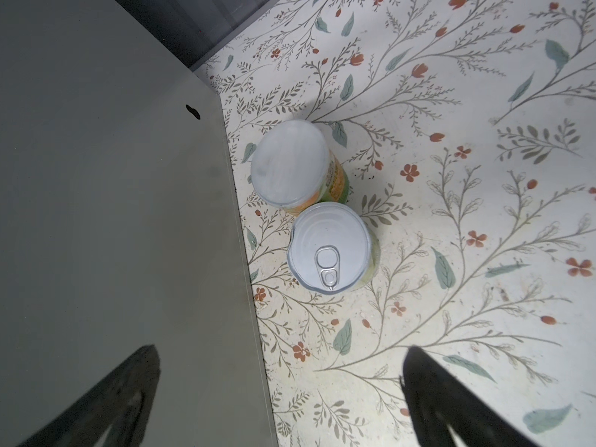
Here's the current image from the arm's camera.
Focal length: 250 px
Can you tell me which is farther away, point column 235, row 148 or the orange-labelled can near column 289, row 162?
Point column 235, row 148.
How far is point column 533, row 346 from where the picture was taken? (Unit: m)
About 0.20m from the camera.
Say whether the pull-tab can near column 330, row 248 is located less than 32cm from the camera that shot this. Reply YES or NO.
YES
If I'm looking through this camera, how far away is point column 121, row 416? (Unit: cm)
Close to 7cm.
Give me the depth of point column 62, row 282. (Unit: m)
0.14m from the camera.
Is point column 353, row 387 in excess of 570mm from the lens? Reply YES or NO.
NO
